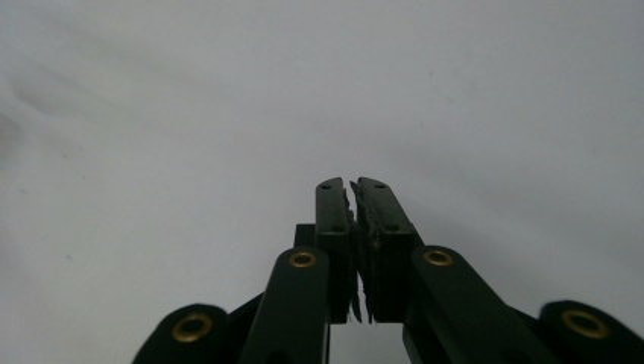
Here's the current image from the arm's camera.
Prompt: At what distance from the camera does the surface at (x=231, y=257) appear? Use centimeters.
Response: Approximately 16.1 cm

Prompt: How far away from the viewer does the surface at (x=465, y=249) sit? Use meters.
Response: Approximately 0.151 m

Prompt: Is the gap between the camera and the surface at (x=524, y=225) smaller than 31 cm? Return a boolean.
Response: True

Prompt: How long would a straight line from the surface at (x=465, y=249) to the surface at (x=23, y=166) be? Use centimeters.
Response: Approximately 25.1 cm

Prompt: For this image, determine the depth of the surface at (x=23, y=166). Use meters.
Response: Approximately 0.196 m

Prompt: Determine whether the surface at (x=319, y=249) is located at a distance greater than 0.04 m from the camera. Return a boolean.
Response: True

